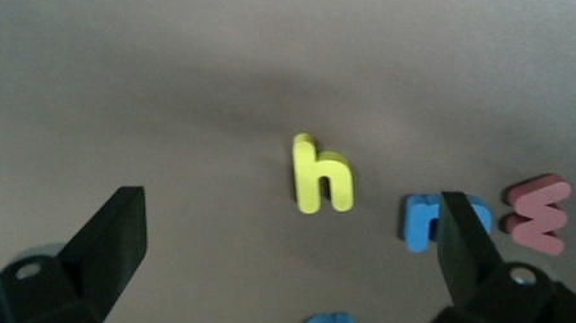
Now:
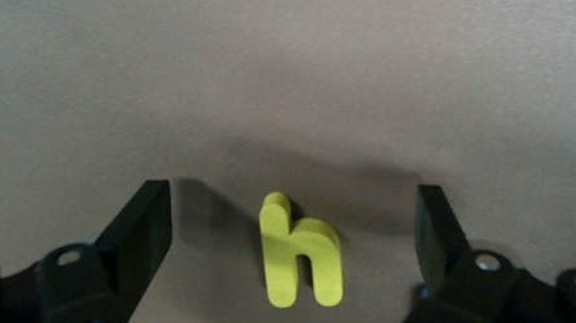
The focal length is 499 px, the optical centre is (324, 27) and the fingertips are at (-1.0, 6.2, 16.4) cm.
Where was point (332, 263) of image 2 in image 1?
[346, 181]
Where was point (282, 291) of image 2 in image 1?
[309, 203]
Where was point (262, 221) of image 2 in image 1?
[295, 154]
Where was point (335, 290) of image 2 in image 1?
[348, 200]
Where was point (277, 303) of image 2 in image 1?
[305, 210]
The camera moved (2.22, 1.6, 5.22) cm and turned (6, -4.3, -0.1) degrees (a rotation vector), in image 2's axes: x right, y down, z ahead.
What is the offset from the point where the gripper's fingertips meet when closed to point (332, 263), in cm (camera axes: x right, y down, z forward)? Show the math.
In image 1: (346, 181)
Lens distortion: small
Without the rotation = (346, 181) rotated by (-6, 4.3, 0.1) degrees = (385, 242)
Shift in x = 385 - 332 = 53 px
Pixels from centre = 385 - 324 = 61 px
Depth = (focal length · move right - pixels from centre · move ahead) / shift = (499 · 2.22 - 61 · 5.22) / 53 = (1107.78 - 318.42) / 53 = 789.36 / 53 = 14.9 cm
Right of the camera = (x - centre x) · depth / focal length = (332 - 324) · 14.9 / 499 = 0.2 cm
Down from the camera = (y - centre y) · depth / focal length = (263 - 27) · 14.9 / 499 = 7.0 cm
From the fingertips = (right, down, depth) - fingertips = (0.2, 7.0, 14.9) - (-1.0, 6.2, 16.4) = (1.2, 0.8, -1.5) cm
Between the fingers? yes
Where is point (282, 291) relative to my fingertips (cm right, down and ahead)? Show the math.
In image 1: (309, 203)
Lens distortion: small
Without the rotation = (309, 203) rotated by (-6, 4.3, 0.1) degrees = (346, 264)
Shift in x = 346 - 282 = 64 px
Pixels from centre = 346 - 324 = 22 px
Depth = (focal length · move right - pixels from centre · move ahead) / shift = (499 · 2.22 - 22 · 5.22) / 64 = (1107.78 - 114.84) / 64 = 992.94 / 64 = 15.5 cm
Right of the camera = (x - centre x) · depth / focal length = (282 - 324) · 15.5 / 499 = -1.3 cm
Down from the camera = (y - centre y) · depth / focal length = (291 - 27) · 15.5 / 499 = 8.2 cm
From the fingertips = (right, down, depth) - fingertips = (-1.3, 8.2, 15.5) - (-1.0, 6.2, 16.4) = (-0.3, 2.0, -0.9) cm
Between the fingers? no
